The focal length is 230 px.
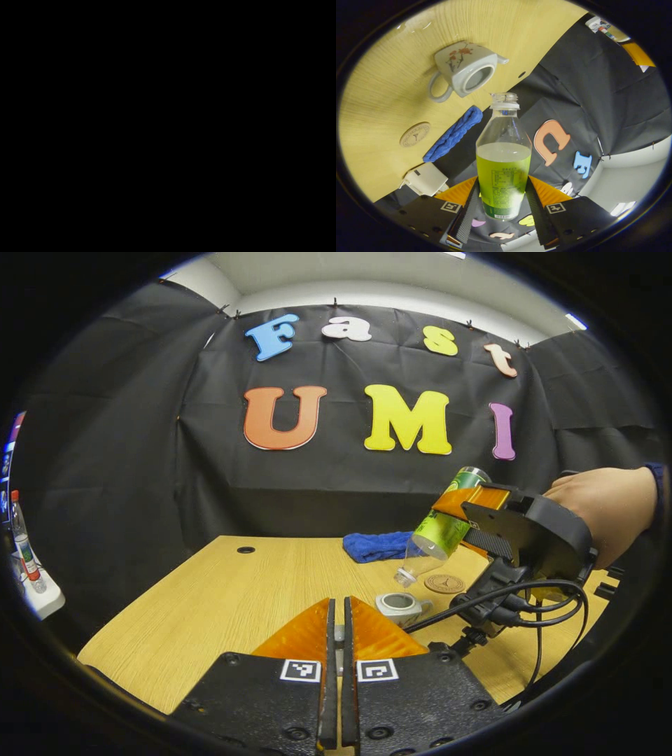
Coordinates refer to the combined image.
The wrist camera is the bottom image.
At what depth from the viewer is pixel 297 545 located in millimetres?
650

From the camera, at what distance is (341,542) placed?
0.70 m

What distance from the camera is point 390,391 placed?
730 mm

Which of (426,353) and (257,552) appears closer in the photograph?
(257,552)

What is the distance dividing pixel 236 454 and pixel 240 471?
7.1 centimetres

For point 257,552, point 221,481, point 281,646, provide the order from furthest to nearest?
1. point 221,481
2. point 257,552
3. point 281,646

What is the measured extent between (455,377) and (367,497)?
74.4cm

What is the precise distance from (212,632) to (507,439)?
115.4 cm

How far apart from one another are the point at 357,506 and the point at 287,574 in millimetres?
374

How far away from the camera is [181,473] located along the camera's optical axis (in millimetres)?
684

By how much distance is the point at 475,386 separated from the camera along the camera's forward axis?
727 millimetres

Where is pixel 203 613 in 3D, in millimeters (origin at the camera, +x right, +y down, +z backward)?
(-207, 190, -264)

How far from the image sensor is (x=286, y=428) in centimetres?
72.7

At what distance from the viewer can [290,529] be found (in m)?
0.74

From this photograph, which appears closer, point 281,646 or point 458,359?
point 281,646

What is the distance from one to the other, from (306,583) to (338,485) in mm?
409

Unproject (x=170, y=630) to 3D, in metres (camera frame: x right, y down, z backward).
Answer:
(-0.232, 0.197, -0.195)

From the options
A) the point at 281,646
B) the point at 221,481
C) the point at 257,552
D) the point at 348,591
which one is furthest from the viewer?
the point at 221,481

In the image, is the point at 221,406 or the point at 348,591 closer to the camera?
the point at 348,591

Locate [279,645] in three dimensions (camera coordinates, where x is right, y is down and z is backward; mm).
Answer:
(-26, 75, -82)

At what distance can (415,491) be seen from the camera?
0.74 m

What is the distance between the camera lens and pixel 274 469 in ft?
2.38

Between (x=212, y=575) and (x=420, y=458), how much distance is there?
2.441 feet
